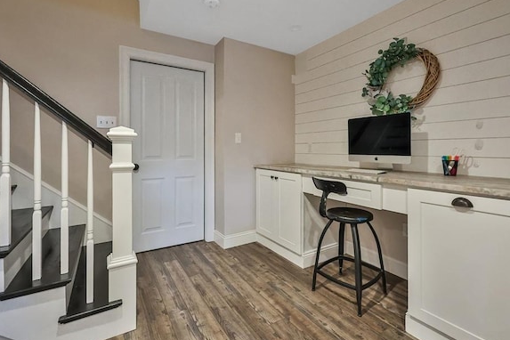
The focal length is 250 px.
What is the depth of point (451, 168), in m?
1.720
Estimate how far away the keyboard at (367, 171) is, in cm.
185.4
